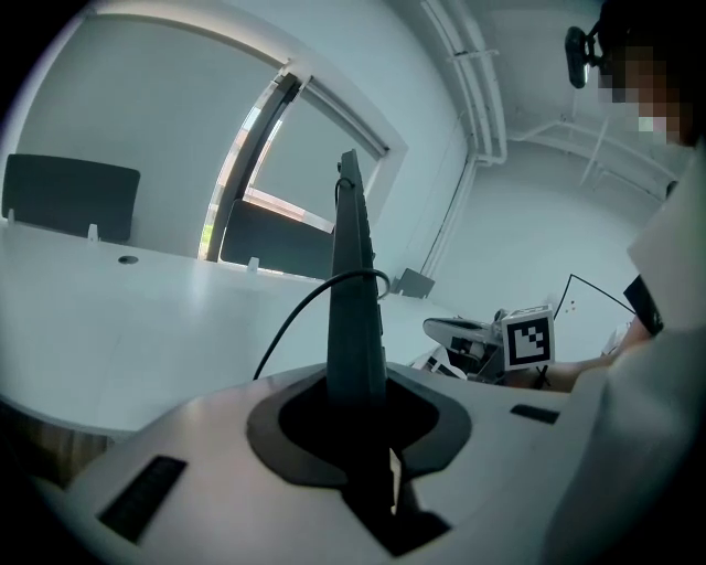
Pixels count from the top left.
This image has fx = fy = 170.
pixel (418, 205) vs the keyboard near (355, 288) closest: the keyboard near (355, 288)
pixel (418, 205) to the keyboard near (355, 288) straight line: 140.6 cm
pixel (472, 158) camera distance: 144.0 cm
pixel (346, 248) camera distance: 11.1 cm
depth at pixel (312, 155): 76.2 cm
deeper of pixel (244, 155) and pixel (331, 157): pixel (331, 157)
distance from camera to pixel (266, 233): 57.7 cm
